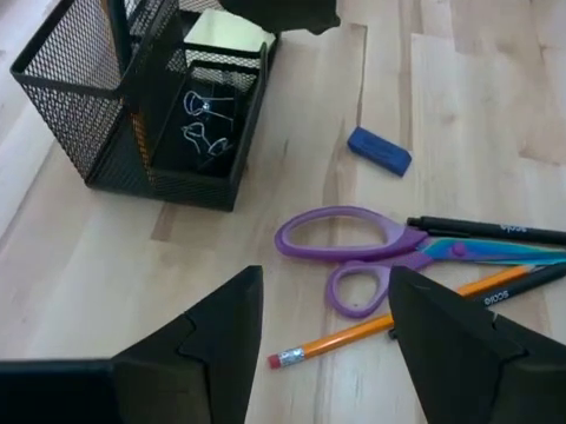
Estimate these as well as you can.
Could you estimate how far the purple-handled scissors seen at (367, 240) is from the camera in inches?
9.8 in.

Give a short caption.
A robot gripper hovers over stationery on a wooden table beside a black desk organizer.

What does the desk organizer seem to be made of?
Black metal mesh.

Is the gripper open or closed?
It's open.

